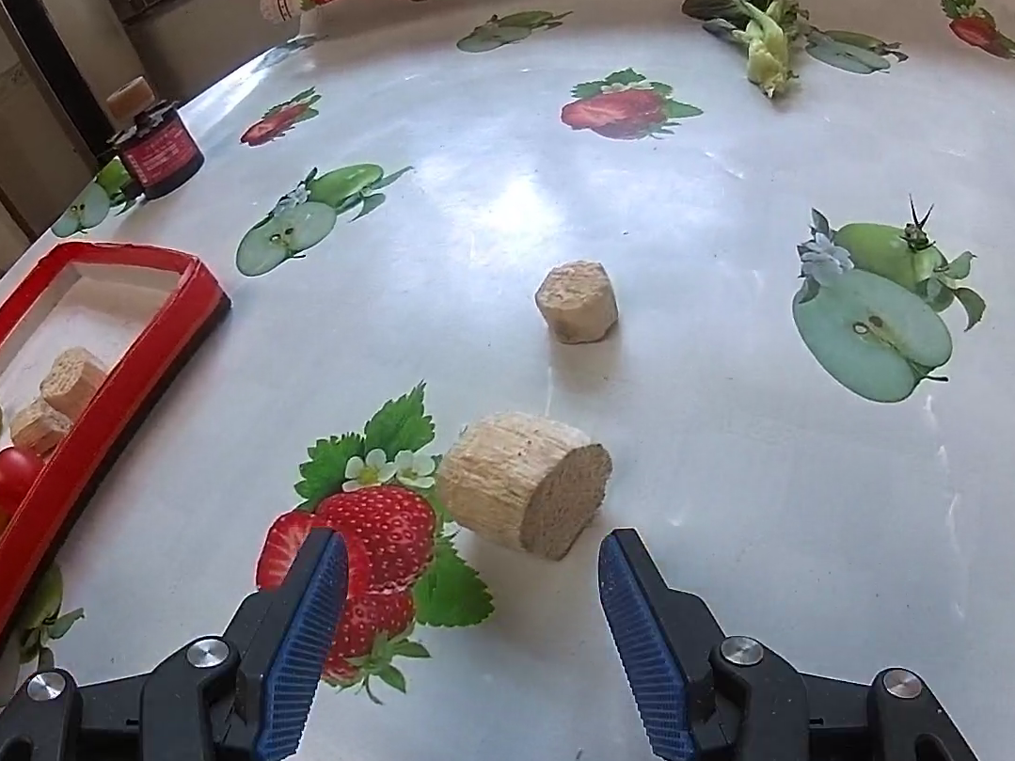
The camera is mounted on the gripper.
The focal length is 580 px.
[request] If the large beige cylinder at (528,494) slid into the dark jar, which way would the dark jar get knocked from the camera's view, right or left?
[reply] Left.
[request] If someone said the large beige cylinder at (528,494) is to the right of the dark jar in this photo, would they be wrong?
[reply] No.
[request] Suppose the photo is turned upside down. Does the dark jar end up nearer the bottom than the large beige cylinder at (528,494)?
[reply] Yes.
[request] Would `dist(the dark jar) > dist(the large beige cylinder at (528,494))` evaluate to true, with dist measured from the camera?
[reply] Yes.
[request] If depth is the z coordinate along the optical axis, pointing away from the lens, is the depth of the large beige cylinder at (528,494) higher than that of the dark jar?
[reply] No.
